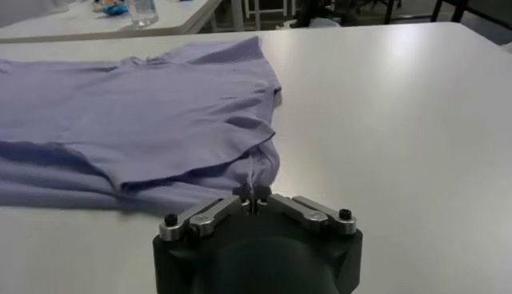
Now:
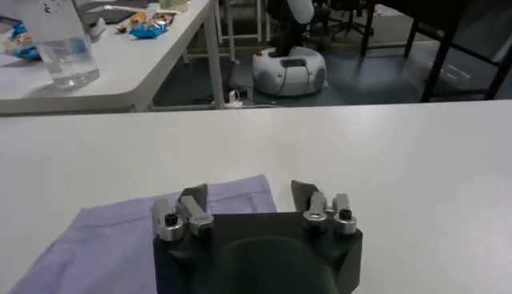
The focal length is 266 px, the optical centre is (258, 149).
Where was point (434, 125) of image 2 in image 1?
[356, 34]
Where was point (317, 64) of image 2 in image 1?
hidden
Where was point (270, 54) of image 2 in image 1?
[291, 25]
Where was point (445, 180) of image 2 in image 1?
[343, 53]
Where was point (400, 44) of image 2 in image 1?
[425, 15]
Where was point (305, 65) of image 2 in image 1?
hidden
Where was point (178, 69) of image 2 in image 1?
hidden
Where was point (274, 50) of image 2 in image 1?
[295, 22]
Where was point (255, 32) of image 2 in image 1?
[281, 6]
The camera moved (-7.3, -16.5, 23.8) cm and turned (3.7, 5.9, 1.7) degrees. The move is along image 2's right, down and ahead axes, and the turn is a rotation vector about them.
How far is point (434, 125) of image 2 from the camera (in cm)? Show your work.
In image 1: (356, 34)
Lens distortion: small
Corrected for the turn = (356, 34) rotated by (-3.7, -5.9, -1.7) degrees = (321, 55)
Disparity in x = 321 - 434 = -113 px
Pixels from centre = 321 - 258 = 63 px
Depth = (focal length · move right - pixels from centre · move ahead) / disparity = (266 · (-7.3) - 63 · 23.8) / (-113) = (-1941.8 - 1499.4) / (-113) = -3441.2 / (-113) = 30.5 cm
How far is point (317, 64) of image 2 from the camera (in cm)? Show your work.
In image 1: hidden, so can't triangulate
Depth ≈ 193.8 cm
